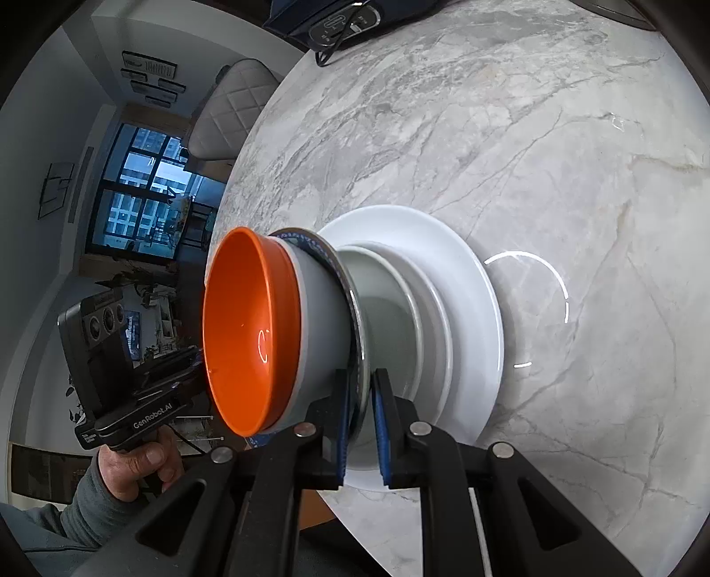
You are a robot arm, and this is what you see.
Q1. How far does the camera sit from the point at (x=425, y=262)? (in mm)
A1. The range from the camera to the point at (x=425, y=262) is 172 mm.

Q2. How far does the camera sit from the point at (x=262, y=126)? (in mm)
A2. The range from the camera to the point at (x=262, y=126) is 503 mm.

Q3. How far does the camera sit from the point at (x=467, y=405)? (in mm)
A3. The range from the camera to the point at (x=467, y=405) is 145 mm.

